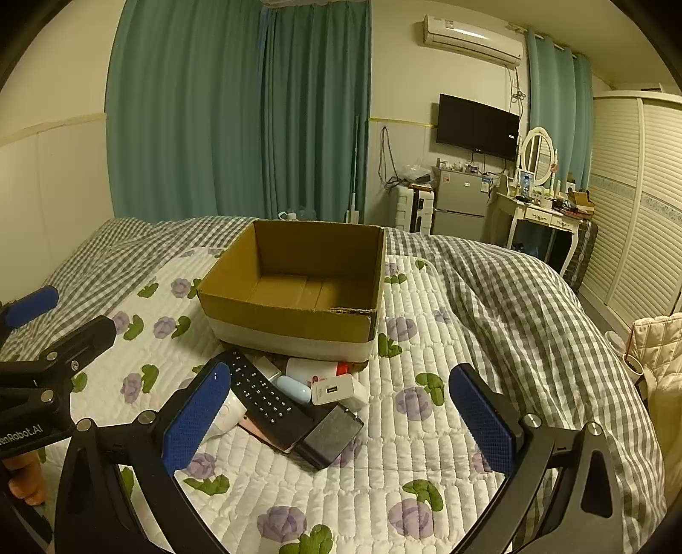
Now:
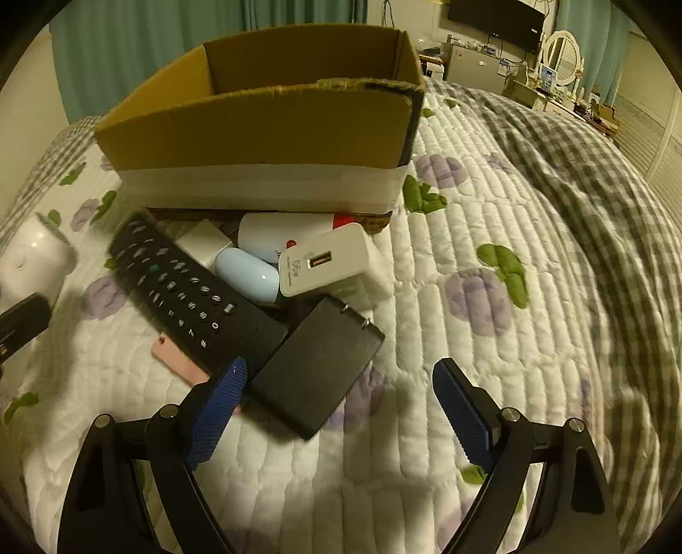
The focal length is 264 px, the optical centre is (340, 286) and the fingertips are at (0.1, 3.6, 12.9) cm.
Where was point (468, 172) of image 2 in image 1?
[418, 328]
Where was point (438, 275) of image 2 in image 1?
[393, 392]
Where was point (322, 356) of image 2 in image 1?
[336, 431]
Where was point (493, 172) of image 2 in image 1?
[436, 324]
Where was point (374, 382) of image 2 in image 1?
[356, 444]
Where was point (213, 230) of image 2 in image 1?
[269, 363]
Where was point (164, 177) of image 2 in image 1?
[242, 332]
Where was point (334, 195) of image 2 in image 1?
[337, 353]
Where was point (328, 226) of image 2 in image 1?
[334, 368]
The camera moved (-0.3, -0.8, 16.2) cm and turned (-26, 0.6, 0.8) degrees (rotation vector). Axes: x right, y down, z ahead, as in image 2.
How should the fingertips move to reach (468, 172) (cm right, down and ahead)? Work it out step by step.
In image 1: (418, 328)
Lens distortion: too large to triangulate
Estimated depth ≈ 19.9 cm
Right of the camera ≈ 11.3 cm
Down from the camera ≈ -10.1 cm
From the fingertips = (right, down, depth) − fingertips = (11.3, -10.1, 19.9) − (0.1, 3.6, 12.9) = (11.2, -13.7, 7.0) cm
Would closing now pinch that exact spot? no
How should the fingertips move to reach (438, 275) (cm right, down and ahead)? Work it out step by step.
In image 1: (393, 392)
Lens distortion: small
Without the rotation = (393, 392) rotated by (26, -0.6, -0.8) degrees = (387, 266)
Parallax in x = 387 − 438 = -51 px
Pixels from centre = 387 − 340 = 47 px
Depth = (focal length × move right − pixels from centre × move ahead) ÷ parallax = (264 × (-0.3) − 47 × 16.2) ÷ (-51) = (-79.2 − 761.4) ÷ (-51) = -840.6 ÷ (-51) = 16.5 cm
Right of the camera ≈ 6.4 cm
Down from the camera ≈ -0.7 cm
From the fingertips = (right, down, depth) − fingertips = (6.4, -0.7, 16.5) − (0.1, 3.6, 12.9) = (6.3, -4.3, 3.6) cm
Would closing now pinch that exact spot? no
